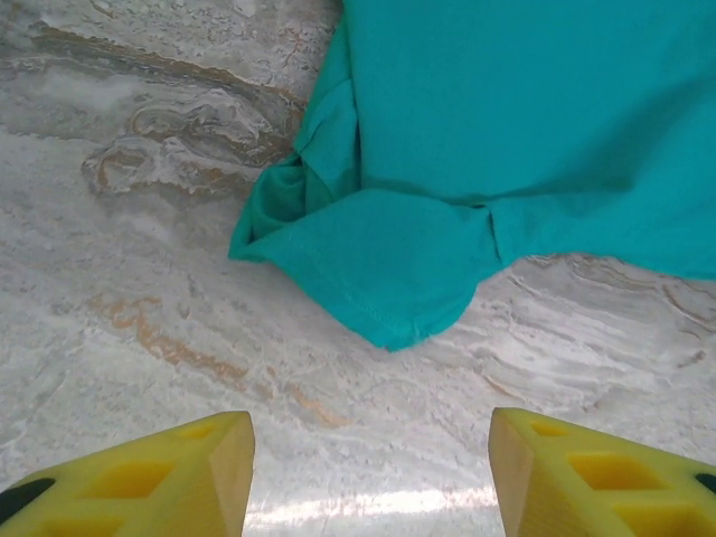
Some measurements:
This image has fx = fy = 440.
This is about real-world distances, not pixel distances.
How far is the spot at (393, 344) to the spot at (82, 153)? around 0.16 m
What's the depth to the spot at (310, 37)? around 0.22 m
How distant is the spot at (506, 457) from the spot at (90, 450)? around 0.17 m
Which of the spot at (694, 77) or the spot at (393, 344) is the shorter distance from the camera? the spot at (393, 344)
please estimate depth for the spot at (82, 153) around 0.18 m
What's farther from the viewpoint: the spot at (506, 457) or the spot at (90, 450)? the spot at (90, 450)
How far into the scene is the spot at (521, 85), counting from the camera? around 0.23 m
